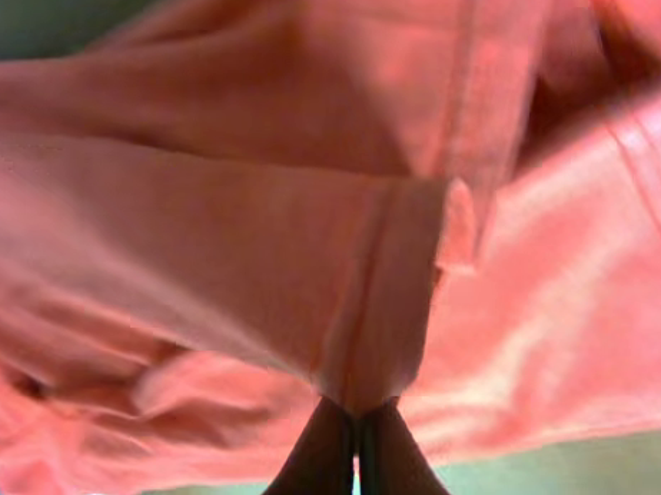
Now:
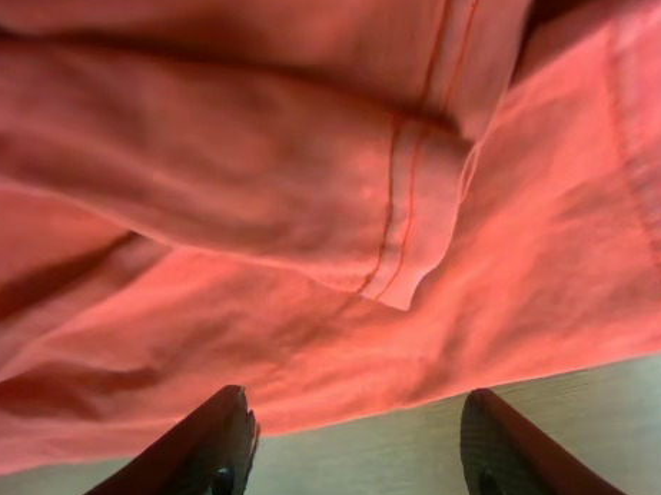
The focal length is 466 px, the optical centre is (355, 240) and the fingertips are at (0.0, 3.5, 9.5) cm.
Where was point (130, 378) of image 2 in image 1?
[250, 414]
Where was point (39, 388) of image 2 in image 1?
[184, 419]
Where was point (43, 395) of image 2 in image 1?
[187, 425]
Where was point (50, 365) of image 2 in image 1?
[192, 401]
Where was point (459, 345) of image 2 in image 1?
[530, 397]
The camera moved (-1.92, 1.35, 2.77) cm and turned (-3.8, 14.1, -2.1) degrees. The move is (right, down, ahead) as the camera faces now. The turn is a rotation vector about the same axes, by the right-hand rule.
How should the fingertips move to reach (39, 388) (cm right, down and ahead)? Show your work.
In image 1: (184, 419)
Lens distortion: small
With the camera's turn undone = (184, 419) rotated by (3.8, -14.1, 2.1) degrees = (37, 396)
Parallax in y = 396 − 388 = 8 px, too small to triangulate
Depth by eye ≈ 22.3 cm
Right of the camera ≈ -15.3 cm
Down from the camera ≈ 7.2 cm
Offset = (right, down, depth) − fingertips = (-15.3, 7.2, 22.3) − (0.0, 3.5, 9.5) = (-15.3, 3.7, 12.8) cm
Between the fingers? no
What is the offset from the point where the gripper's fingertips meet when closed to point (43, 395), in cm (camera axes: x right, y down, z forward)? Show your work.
In image 1: (187, 425)
Lens distortion: small
With the camera's turn undone = (187, 425) rotated by (3.8, -14.1, 2.1) degrees = (41, 403)
Parallax in y = 403 − 395 = 8 px, too small to triangulate
Depth by eye ≈ 22.3 cm
Right of the camera ≈ -15.1 cm
Down from the camera ≈ 7.5 cm
Offset = (right, down, depth) − fingertips = (-15.1, 7.5, 22.3) − (0.0, 3.5, 9.5) = (-15.1, 4.0, 12.8) cm
Between the fingers? no
